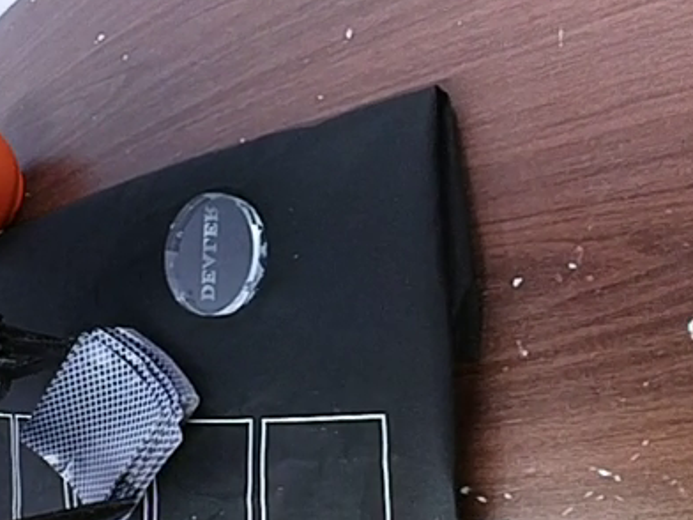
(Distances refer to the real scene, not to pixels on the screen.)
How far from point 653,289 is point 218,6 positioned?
29.8 centimetres

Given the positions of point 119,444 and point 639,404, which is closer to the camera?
point 639,404

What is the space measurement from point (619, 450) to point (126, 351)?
0.744ft

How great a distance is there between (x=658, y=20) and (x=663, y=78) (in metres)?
0.026

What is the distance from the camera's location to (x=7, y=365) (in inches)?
7.18

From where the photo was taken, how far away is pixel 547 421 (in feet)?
0.648

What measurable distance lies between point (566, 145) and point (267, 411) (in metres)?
0.165

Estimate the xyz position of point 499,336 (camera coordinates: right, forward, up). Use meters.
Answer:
(0.056, 0.214, -0.028)

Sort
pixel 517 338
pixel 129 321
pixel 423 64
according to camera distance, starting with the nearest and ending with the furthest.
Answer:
pixel 517 338, pixel 423 64, pixel 129 321

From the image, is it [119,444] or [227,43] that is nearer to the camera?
[119,444]

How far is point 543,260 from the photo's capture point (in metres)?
0.211

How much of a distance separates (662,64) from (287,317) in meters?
0.185

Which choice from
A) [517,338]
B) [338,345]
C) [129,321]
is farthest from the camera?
[129,321]

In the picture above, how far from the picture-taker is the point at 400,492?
0.657 ft

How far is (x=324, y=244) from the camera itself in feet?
0.832

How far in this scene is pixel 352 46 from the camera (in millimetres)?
281

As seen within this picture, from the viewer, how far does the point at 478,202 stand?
0.756 ft

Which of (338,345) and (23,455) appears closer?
(338,345)

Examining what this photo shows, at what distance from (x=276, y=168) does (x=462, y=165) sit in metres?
0.090

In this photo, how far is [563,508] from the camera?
18.7cm

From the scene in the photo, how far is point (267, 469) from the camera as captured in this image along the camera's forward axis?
24.8 centimetres

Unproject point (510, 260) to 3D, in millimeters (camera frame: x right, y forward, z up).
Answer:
(61, 219, -1)

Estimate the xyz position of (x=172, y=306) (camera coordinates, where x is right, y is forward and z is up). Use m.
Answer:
(-0.090, 0.302, -0.025)
